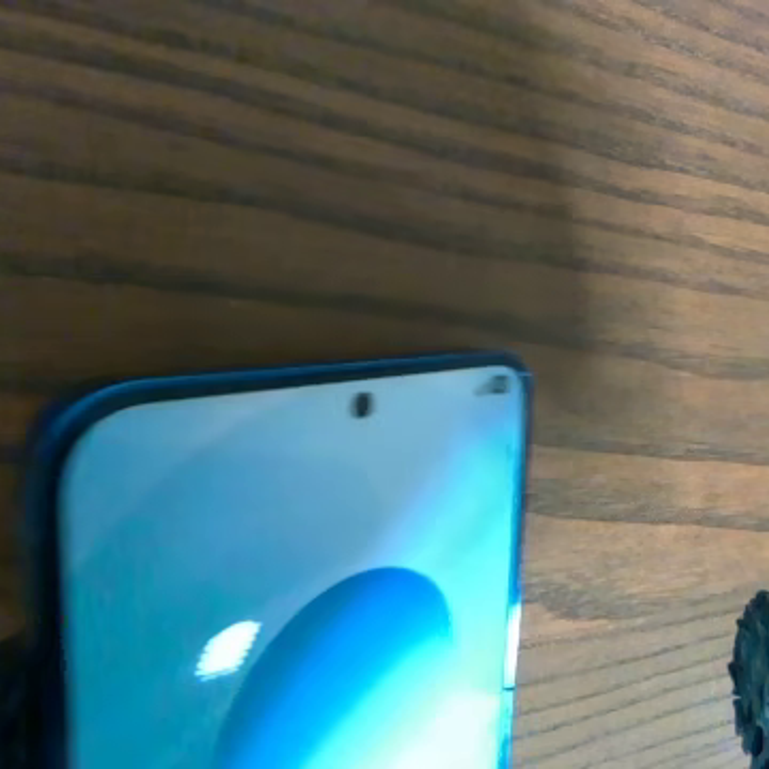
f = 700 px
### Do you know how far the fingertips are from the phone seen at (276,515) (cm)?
My estimate: 2.7 cm.

